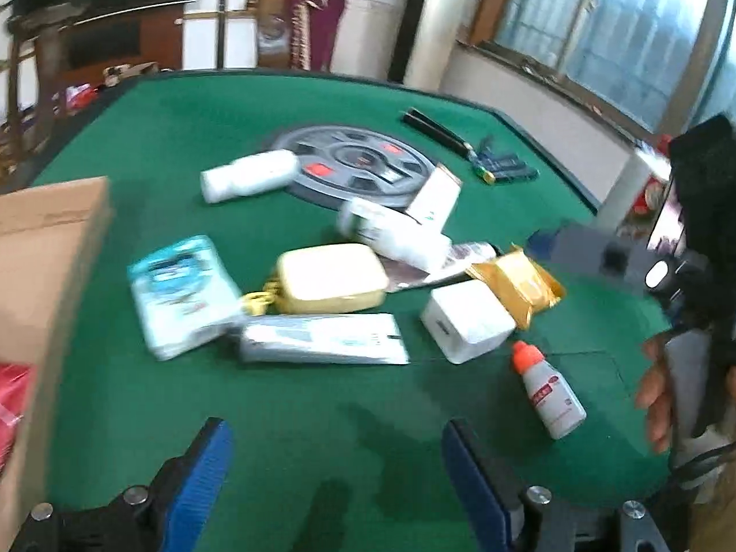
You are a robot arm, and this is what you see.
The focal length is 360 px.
Of the round grey panel and the orange-capped bottle, the one farther from the camera is the round grey panel.
In this photo, of the black bar and the white carton, the one closer to the camera is the white carton.
Depth comparison of the blue-white packet and the gold sachet: the farther is the gold sachet.
Comparing how far the cream case and the green table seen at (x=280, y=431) are from the camera, the farther is the cream case.
